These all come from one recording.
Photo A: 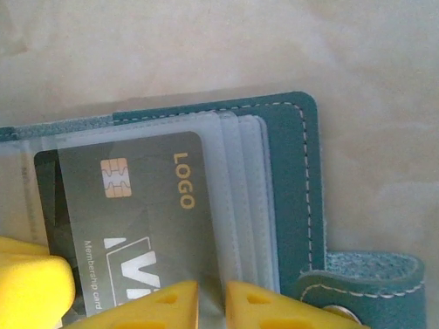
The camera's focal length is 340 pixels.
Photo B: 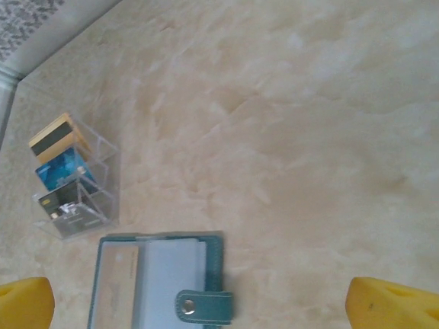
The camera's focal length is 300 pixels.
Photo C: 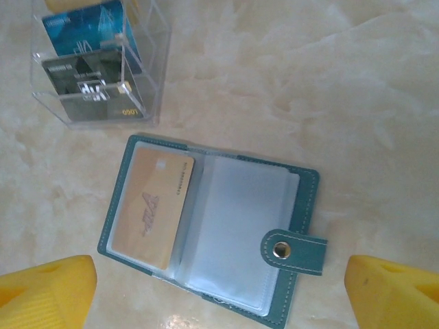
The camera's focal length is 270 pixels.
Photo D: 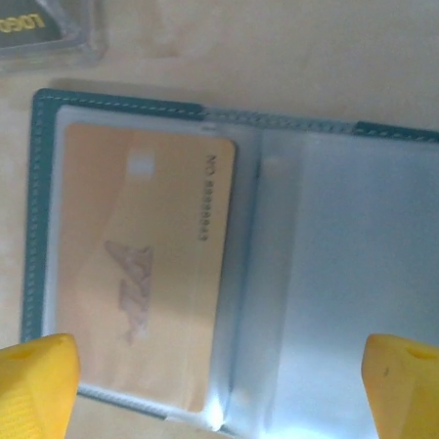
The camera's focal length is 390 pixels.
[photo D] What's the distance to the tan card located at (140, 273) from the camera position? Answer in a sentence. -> The picture puts the tan card located at (140, 273) at a depth of 119 millimetres.
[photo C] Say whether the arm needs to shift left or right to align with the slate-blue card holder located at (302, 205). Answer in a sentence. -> To line up with the slate-blue card holder located at (302, 205), the gripper must shift right.
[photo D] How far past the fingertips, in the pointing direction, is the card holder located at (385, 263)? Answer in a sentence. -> The gripper's remaining advance to be level with the card holder located at (385, 263) is 15 millimetres.
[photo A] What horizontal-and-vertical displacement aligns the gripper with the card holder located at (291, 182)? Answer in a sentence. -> Aiming the tool tip at the card holder located at (291, 182) without moving forward requires 19 millimetres right and 33 millimetres up.
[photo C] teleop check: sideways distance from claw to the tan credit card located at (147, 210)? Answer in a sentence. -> The lateral move that lines the hand up with the tan credit card located at (147, 210) is 56 millimetres left.
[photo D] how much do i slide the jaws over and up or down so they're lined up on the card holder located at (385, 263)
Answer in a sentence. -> To point right at the card holder located at (385, 263), I need to shift 43 millimetres right and 16 millimetres up.
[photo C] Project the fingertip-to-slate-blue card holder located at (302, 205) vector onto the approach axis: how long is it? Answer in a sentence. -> The remaining forward travel before the fingers are even with the slate-blue card holder located at (302, 205) is 76 millimetres.
